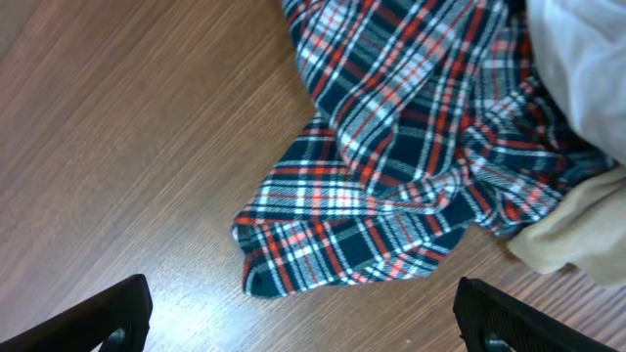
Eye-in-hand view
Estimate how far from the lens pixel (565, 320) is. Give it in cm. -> roughly 22.2 cm
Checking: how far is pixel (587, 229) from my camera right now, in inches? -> roughly 7.5 in
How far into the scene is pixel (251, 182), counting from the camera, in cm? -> roughly 27.4 cm
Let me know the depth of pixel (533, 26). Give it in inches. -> roughly 7.4 in
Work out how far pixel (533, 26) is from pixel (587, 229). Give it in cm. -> roughly 12.6 cm
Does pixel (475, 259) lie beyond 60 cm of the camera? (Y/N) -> N
